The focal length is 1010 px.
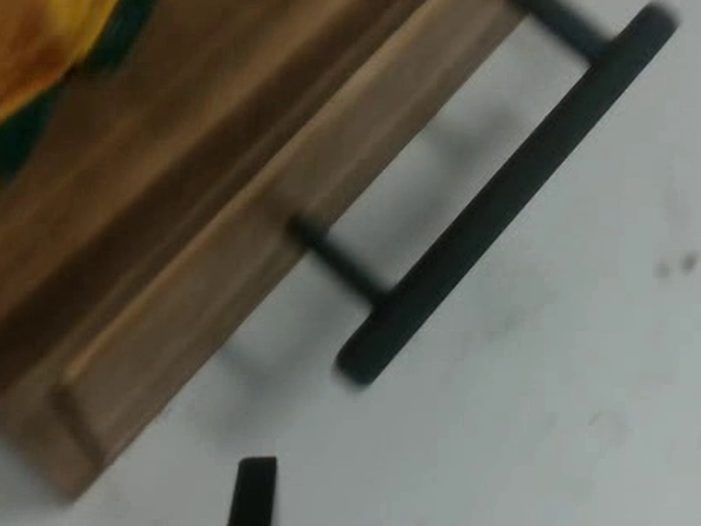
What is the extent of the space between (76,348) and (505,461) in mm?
194

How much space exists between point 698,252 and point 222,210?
0.24 m

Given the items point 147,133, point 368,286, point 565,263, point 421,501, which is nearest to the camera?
point 147,133

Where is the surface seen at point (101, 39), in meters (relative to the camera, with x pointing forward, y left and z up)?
(0.261, 0.063, 0.057)

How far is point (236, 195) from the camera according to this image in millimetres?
274

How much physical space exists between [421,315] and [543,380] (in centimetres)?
9.4

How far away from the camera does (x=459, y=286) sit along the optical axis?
412 millimetres

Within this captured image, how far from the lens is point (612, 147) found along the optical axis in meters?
0.45

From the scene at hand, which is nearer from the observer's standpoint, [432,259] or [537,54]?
[432,259]

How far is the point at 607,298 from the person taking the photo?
0.42 m

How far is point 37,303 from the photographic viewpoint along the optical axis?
0.822 feet

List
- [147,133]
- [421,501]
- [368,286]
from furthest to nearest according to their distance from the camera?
[421,501] → [368,286] → [147,133]

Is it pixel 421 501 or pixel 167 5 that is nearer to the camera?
pixel 167 5

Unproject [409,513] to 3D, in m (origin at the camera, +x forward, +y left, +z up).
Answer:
(0.376, -0.022, -0.094)

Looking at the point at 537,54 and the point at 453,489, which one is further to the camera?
the point at 537,54

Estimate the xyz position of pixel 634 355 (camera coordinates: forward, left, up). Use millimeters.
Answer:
(411, -114, -37)

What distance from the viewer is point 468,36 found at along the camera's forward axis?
0.38 metres

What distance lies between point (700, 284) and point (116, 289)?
0.867 feet

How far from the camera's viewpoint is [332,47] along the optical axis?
0.930ft

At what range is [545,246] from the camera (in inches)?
16.68

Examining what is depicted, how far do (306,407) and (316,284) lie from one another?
50 mm

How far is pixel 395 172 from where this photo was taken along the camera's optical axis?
428 millimetres

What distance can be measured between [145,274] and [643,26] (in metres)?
0.21
